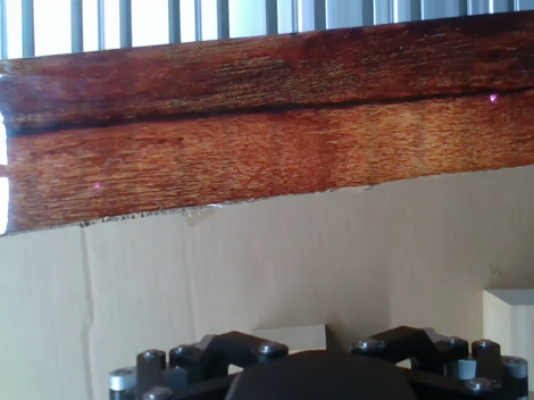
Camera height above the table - 0.42 m.
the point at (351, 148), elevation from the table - 0.00 m.
